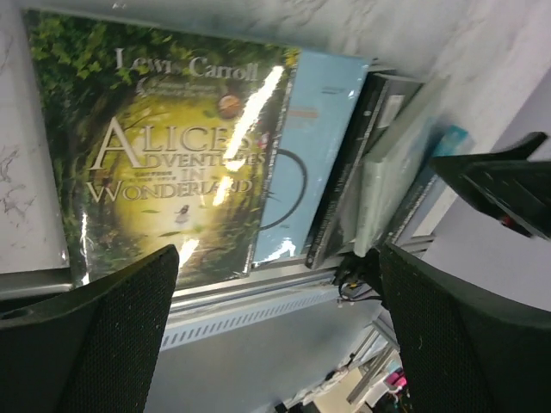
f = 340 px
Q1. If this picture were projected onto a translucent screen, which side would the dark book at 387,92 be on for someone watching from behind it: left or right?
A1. left

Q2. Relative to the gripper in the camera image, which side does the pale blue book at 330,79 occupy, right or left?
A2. right

